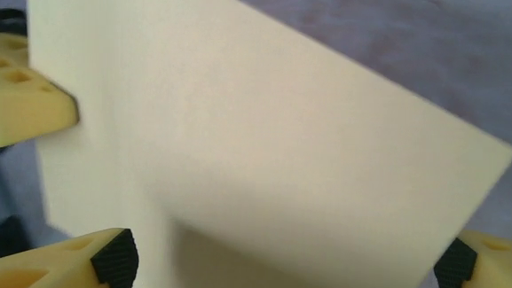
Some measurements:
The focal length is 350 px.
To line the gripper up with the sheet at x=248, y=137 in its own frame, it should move 1.1 centimeters left and 2.2 centimeters up.
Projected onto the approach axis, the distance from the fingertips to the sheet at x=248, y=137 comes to 2.0 centimeters.
